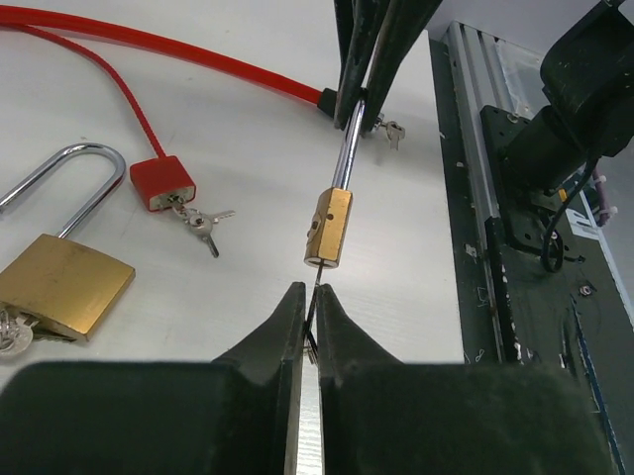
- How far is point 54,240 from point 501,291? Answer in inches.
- ~12.4 inches
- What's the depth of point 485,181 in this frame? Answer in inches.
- ~14.9 inches
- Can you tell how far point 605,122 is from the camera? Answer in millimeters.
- ~284 millimeters
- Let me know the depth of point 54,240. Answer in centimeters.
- ~21.3 centimeters
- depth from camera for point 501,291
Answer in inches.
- ~12.2 inches
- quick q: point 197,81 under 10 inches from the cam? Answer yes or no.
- No
